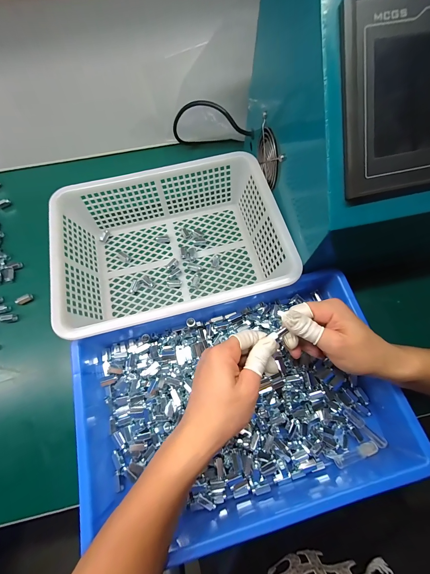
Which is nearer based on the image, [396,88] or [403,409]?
[396,88]

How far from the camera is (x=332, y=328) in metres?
0.243

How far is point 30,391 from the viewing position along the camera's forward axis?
1.115 feet

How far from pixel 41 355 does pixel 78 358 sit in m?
0.122

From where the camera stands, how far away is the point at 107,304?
37.8 cm

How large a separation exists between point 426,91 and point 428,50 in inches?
1.27

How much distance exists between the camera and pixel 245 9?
30.0 cm

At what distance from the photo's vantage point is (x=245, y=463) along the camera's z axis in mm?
285

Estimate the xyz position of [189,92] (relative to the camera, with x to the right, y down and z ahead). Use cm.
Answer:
(-4.3, -32.4, 40.1)

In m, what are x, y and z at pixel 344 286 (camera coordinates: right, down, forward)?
(0.175, 0.000, 0.324)

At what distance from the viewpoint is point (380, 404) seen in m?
0.315

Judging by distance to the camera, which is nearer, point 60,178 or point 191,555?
point 191,555

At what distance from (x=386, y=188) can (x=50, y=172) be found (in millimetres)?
599

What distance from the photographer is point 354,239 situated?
645 millimetres

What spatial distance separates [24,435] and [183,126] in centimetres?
54.6

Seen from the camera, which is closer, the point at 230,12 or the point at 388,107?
the point at 388,107

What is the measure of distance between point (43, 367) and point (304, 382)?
0.378 m

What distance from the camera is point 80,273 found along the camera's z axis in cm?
35.1

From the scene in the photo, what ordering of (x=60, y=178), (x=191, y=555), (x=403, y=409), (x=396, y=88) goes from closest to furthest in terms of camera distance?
(x=396, y=88) → (x=191, y=555) → (x=403, y=409) → (x=60, y=178)

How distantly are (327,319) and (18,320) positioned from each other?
17.30 inches

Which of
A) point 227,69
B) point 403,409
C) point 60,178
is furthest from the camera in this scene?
point 60,178

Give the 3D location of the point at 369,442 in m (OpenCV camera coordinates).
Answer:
(0.194, 0.195, 0.301)

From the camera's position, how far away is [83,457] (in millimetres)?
256
